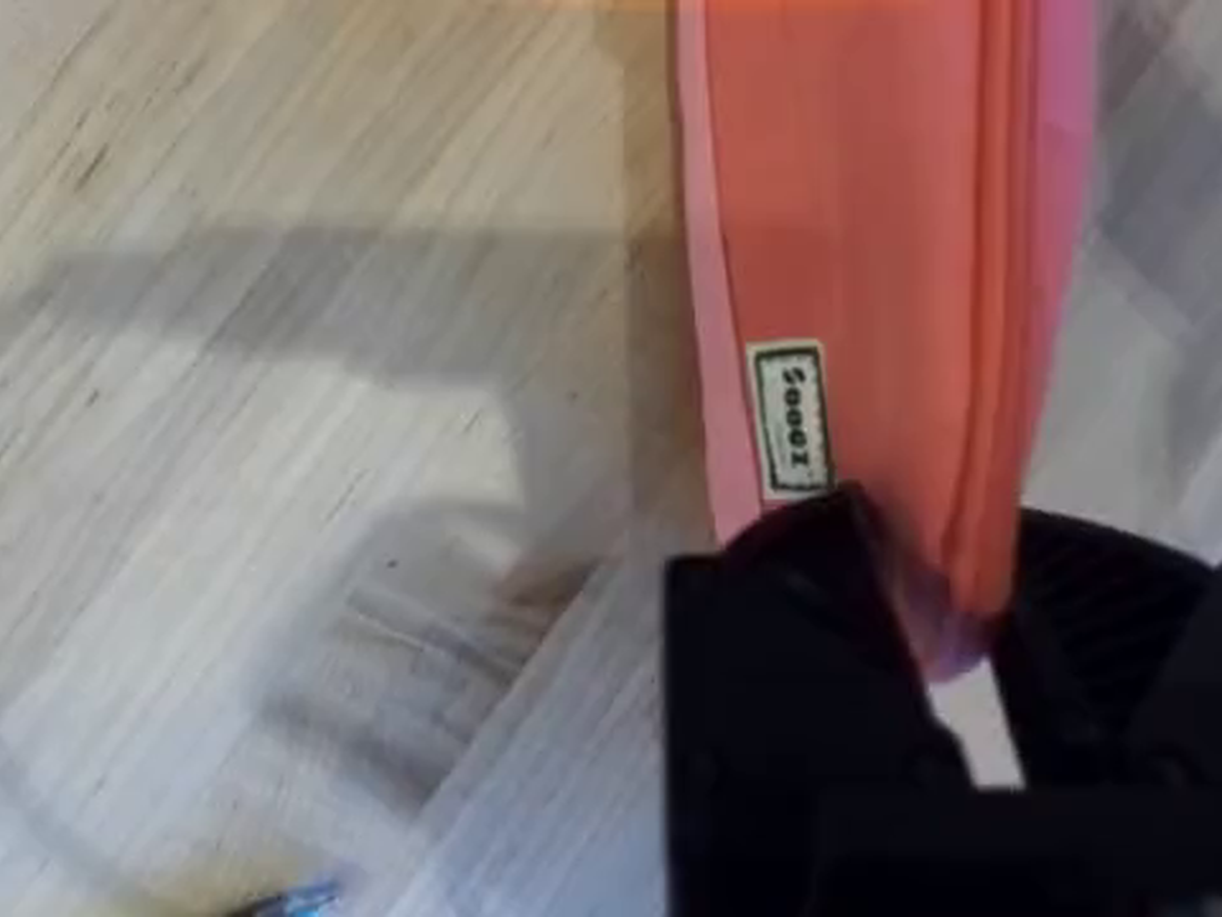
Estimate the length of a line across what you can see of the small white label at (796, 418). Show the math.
Actual size ~ 1.5 cm
Edges: (757, 423), (825, 416)
Apparent size = sqrt((825 - 757)**2 + (423 - 416)**2) = 68 px
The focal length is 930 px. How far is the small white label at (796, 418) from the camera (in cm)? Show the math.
Depth = focal length * actual size / apparent size = 930 * 1.5 / 68 = 20.5 cm
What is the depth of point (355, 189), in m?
0.221
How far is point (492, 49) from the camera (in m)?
0.227
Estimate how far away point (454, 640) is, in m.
0.234
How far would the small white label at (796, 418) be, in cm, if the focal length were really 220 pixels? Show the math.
Depth = focal length * actual size / apparent size = 220 * 1.5 / 68 = 4.9 cm
